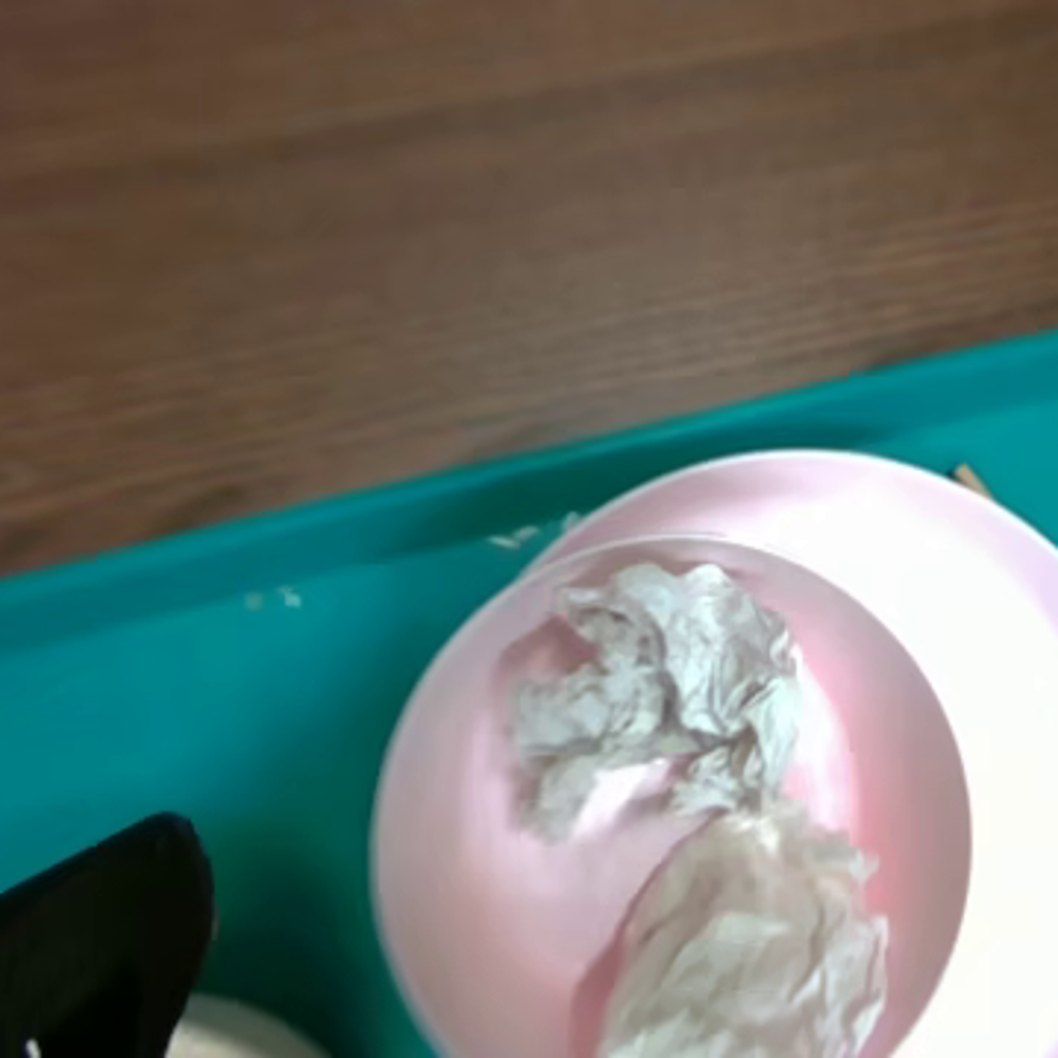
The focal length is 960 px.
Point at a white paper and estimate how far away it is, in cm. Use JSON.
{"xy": [750, 983], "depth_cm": 19.4}
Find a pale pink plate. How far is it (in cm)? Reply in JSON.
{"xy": [501, 900], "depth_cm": 21.6}
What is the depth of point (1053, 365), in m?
0.26
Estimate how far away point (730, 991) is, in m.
0.19
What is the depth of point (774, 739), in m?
0.21
